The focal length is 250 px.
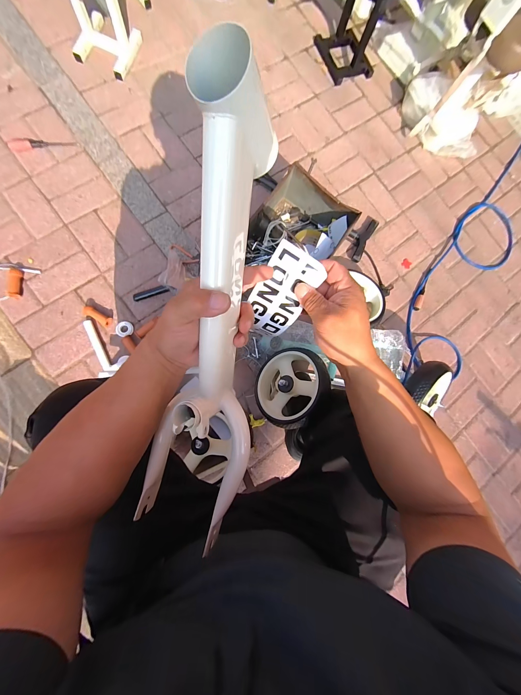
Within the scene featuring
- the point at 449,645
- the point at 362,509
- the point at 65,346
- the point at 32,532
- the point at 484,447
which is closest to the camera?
the point at 449,645

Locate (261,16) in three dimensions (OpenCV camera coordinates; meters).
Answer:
(0.006, -1.311, 0.987)

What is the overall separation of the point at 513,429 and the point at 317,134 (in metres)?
1.399

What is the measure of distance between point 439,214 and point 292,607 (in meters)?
1.348

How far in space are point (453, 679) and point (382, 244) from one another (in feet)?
3.571

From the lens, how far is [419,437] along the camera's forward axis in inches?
11.90

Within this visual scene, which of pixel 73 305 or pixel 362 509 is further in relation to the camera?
pixel 73 305

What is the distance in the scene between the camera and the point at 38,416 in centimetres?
31.8

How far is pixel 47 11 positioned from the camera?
840mm

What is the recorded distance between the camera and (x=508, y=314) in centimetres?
104.3

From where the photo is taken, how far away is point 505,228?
1078 millimetres

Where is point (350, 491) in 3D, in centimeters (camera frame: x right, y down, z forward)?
(14.3, 22.8, 39.5)

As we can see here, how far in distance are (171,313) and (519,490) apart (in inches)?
54.69

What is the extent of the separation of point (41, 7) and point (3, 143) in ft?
1.675

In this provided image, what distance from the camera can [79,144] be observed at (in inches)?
32.64

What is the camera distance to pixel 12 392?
2.339 ft

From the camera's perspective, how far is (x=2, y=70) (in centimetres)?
80.3

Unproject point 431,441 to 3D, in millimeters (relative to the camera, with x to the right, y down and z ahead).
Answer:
(208, 115, 304)

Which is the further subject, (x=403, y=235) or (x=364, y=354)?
(x=403, y=235)

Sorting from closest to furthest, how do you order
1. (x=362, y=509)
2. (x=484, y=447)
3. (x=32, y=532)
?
1. (x=32, y=532)
2. (x=362, y=509)
3. (x=484, y=447)

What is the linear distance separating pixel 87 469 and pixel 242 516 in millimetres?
275

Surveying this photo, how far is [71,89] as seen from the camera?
83.8 centimetres
